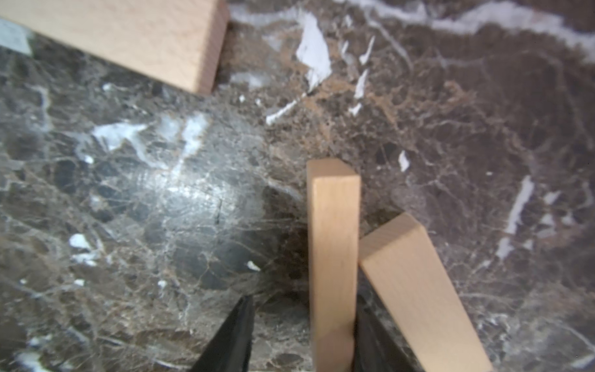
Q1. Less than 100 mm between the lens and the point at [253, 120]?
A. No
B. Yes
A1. B

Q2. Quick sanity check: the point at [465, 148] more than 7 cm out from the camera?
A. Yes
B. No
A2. A

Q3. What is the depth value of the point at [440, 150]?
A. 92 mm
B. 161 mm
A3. A

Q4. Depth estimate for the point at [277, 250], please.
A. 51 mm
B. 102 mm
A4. B

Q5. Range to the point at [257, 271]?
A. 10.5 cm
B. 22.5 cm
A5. A

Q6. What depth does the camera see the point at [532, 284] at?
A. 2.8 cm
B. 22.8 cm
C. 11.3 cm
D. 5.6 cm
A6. C

